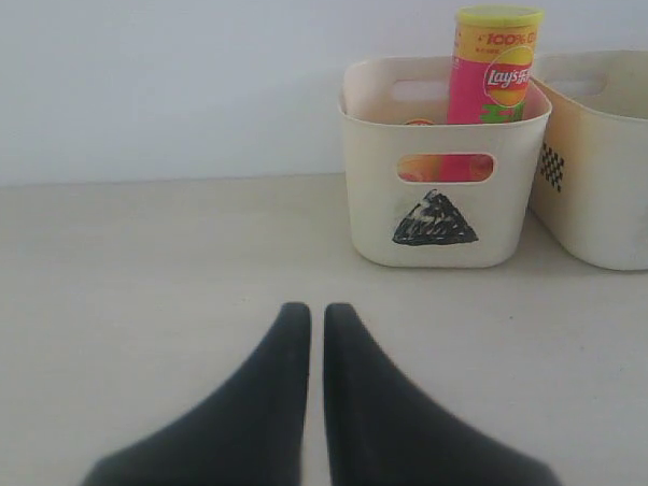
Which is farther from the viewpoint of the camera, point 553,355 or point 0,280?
point 0,280

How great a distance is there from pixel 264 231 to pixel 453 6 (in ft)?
1.091

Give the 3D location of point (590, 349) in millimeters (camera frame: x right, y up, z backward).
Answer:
(192, -77, -389)

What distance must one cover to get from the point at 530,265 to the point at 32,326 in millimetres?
435

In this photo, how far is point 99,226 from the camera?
603mm

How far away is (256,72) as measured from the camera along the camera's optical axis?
630 mm

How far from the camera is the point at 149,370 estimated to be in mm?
401

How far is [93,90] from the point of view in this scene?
640mm

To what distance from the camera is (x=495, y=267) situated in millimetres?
483

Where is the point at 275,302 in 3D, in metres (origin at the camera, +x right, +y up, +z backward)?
(-0.042, -0.051, -0.459)

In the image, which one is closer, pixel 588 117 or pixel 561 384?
pixel 561 384

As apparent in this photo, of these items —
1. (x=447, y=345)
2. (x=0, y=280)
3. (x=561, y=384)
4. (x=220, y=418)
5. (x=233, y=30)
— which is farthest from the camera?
(x=233, y=30)

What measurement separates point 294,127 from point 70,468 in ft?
1.488

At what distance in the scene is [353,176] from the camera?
45.6 centimetres

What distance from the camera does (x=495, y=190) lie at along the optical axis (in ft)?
1.409

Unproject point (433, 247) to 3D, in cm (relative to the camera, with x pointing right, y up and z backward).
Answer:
(9.6, -0.4, -46.6)

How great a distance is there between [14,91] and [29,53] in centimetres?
5.6

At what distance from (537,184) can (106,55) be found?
0.502 metres

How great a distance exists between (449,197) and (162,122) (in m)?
0.399

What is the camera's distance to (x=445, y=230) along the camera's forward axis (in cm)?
45.2

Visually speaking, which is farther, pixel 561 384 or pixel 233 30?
pixel 233 30

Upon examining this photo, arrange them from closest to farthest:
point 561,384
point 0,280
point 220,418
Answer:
1. point 220,418
2. point 561,384
3. point 0,280

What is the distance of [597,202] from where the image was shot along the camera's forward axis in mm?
441
